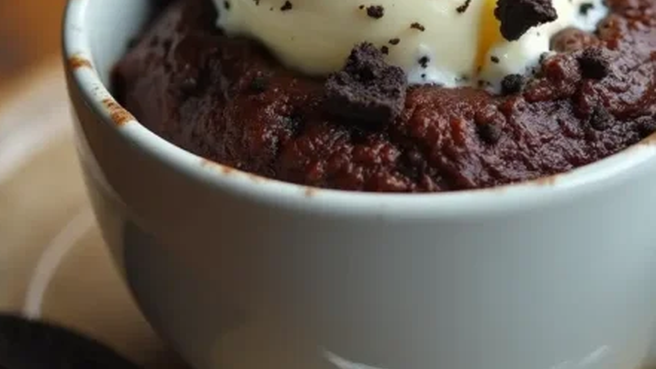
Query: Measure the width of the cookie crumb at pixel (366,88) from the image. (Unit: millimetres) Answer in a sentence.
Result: The breadth of the cookie crumb at pixel (366,88) is about 12 millimetres.
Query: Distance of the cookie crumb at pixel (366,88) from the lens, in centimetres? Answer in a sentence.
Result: The camera sees the cookie crumb at pixel (366,88) at a depth of 25.3 centimetres.
